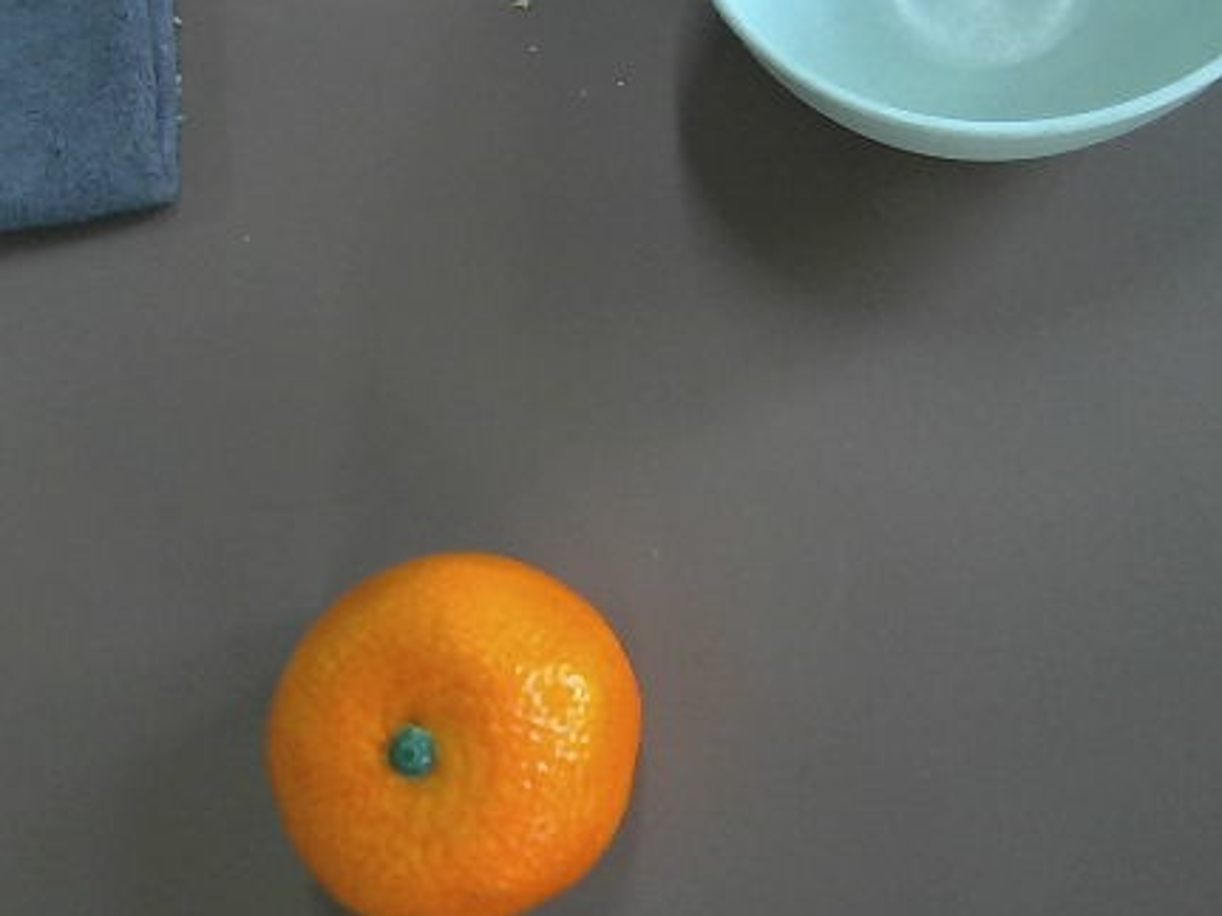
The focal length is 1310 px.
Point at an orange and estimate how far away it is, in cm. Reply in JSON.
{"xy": [455, 716], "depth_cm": 23.6}
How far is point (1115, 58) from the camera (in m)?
0.289
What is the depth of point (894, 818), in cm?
26.9
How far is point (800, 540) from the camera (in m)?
0.289
